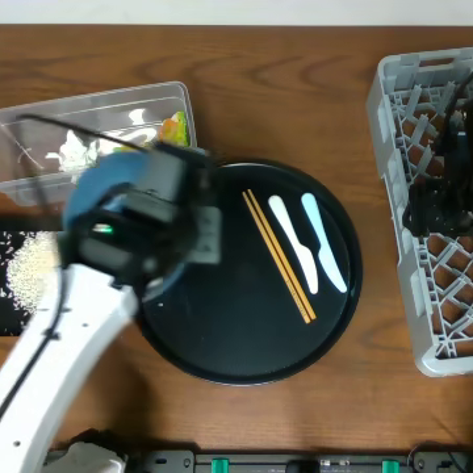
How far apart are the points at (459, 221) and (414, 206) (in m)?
0.057
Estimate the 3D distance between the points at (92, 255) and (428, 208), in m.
0.399
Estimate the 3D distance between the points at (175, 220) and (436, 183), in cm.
31.3
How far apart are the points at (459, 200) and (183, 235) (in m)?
0.309
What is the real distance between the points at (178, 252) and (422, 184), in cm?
30.3
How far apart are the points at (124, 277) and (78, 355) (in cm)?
6.8
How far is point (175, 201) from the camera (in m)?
0.563
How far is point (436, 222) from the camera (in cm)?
70.2
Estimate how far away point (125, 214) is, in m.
0.545
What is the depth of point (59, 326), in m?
0.450
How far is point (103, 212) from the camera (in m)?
0.512
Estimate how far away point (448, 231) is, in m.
0.703
